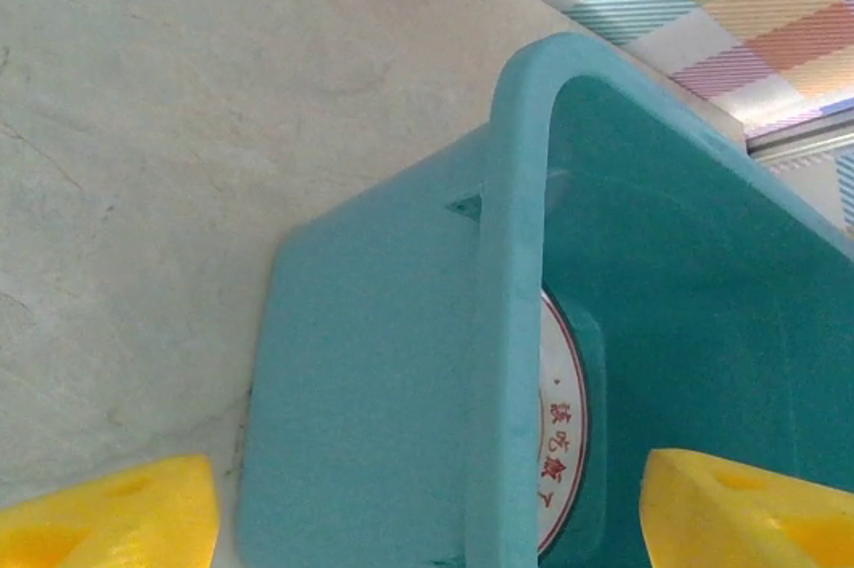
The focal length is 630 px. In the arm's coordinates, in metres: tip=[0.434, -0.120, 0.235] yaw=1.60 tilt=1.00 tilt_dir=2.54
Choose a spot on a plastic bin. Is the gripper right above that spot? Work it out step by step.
Plastic bin: at (390, 474)
Going straight down, the gripper lands at: (56, 459)
Gap right in the image ~ 0.063 m
Gap up in the image ~ -0.003 m
Image right, in the arm's axes = (cos(yaw), sin(yaw)) = (cos(1.60), sin(1.60)) = (-0.029, 1.000)
Image up, in the arm's axes = (-sin(yaw), cos(yaw)) = (-1.000, -0.029)
Move = gap right * image right + gap up * image up = 0.063 * (-0.029, 1.000) + (-0.003) * (-1.000, -0.029) = (0.001, 0.063) m
New position = tip + move = (0.434, -0.120) + (0.001, 0.063) = (0.435, -0.057) m
Length of the move = sqrt(0.001**2 + 0.063**2) = 0.063 m
Lined up (within 0.02 m)? 0.063 >= 0.02, so no
